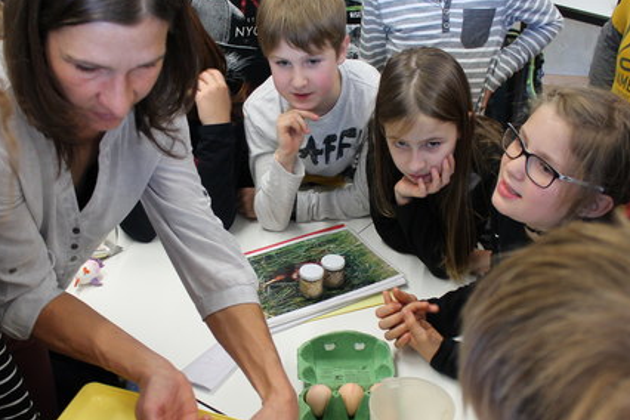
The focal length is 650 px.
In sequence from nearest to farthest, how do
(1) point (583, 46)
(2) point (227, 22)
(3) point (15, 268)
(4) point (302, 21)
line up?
(3) point (15, 268), (4) point (302, 21), (2) point (227, 22), (1) point (583, 46)

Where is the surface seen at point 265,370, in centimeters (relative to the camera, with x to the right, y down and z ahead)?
(-9, 28, 112)

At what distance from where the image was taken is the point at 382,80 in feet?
5.36

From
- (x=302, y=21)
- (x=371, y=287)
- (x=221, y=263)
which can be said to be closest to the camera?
(x=221, y=263)

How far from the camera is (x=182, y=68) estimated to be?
1.13 m

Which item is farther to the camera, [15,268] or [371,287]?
[371,287]

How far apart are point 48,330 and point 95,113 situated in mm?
372

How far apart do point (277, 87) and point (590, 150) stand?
0.85 metres

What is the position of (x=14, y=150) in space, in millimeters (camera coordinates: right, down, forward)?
(-444, -89, 946)

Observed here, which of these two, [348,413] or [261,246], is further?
[261,246]

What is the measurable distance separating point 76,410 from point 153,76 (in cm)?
53

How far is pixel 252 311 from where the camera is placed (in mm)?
1196

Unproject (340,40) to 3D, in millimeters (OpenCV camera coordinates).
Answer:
(69, -461, 1820)

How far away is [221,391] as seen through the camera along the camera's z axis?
4.00 feet

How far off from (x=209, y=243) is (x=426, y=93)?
638mm

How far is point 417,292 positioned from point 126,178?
2.29ft

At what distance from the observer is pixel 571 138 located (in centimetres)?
131

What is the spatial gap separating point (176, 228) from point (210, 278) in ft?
0.41

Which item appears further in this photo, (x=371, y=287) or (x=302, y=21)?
(x=302, y=21)

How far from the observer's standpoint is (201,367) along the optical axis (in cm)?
126

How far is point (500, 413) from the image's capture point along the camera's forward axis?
0.54m

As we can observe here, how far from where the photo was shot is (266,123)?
1832 mm

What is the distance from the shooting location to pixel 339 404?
43.9 inches
